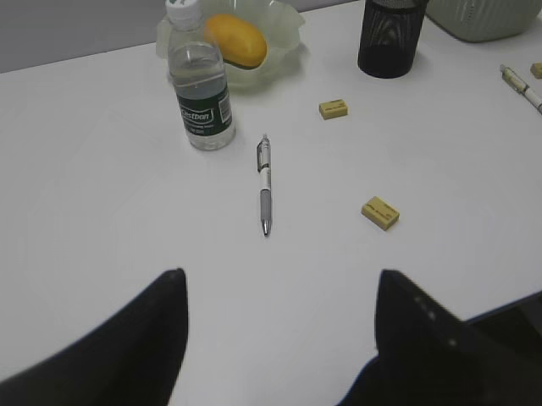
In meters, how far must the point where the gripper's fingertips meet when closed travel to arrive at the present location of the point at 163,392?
0.04

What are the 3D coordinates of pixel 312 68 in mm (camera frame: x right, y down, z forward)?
(60, -175, 614)

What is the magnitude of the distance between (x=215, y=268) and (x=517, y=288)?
0.28 m

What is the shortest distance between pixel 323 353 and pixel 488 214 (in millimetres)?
227

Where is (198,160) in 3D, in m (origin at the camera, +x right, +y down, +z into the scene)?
(-0.088, -0.033, 0.498)

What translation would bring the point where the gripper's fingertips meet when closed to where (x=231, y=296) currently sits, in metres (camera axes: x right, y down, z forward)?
(-0.039, 0.068, 0.261)

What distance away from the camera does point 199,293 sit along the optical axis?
0.39 metres

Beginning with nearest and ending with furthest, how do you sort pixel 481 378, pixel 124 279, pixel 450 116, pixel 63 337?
pixel 481 378 → pixel 63 337 → pixel 124 279 → pixel 450 116

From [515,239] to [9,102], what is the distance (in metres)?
0.65

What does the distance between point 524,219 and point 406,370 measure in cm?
40.0

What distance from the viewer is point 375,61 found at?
58.0cm

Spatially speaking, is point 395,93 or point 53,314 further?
point 395,93

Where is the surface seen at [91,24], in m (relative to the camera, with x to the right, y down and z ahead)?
(-0.268, -0.244, 0.626)

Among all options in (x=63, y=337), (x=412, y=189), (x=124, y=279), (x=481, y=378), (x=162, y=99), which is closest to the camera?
(x=481, y=378)

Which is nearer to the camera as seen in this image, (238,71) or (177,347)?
(177,347)

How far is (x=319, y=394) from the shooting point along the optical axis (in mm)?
325

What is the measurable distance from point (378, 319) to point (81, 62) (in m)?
0.66

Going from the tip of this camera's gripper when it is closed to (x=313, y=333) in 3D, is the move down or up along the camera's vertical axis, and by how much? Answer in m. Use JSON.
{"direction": "down", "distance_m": 0.093}

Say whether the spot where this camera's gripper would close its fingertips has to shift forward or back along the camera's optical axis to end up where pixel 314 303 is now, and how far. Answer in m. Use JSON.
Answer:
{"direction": "forward", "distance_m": 0.254}

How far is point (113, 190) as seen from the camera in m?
0.47

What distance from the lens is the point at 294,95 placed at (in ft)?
1.89

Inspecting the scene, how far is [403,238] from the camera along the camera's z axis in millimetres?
415

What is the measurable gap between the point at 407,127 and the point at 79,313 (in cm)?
41.8

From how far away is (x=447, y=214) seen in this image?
0.43 meters

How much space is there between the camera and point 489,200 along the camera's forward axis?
1.456 feet

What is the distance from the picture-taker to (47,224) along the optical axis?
44.2 centimetres

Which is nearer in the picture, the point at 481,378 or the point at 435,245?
the point at 481,378
